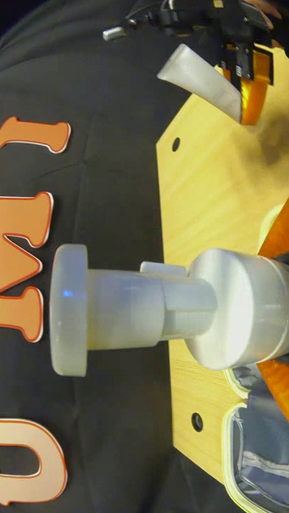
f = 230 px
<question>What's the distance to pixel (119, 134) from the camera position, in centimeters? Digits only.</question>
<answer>78</answer>
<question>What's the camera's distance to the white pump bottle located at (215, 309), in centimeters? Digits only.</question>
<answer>8</answer>
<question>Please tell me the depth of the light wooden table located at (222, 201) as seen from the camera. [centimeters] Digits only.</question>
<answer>46</answer>
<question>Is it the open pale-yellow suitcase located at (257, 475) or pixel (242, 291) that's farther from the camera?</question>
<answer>open pale-yellow suitcase located at (257, 475)</answer>
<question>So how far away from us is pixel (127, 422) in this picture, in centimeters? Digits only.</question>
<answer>47</answer>
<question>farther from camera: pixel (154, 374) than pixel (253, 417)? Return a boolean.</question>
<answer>True</answer>
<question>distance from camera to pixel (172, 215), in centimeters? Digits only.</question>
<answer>68</answer>
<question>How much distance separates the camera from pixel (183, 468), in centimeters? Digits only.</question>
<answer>48</answer>
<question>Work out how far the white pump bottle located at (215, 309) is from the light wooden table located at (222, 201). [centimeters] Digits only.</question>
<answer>44</answer>
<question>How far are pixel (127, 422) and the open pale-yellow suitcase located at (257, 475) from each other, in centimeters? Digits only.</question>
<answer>40</answer>
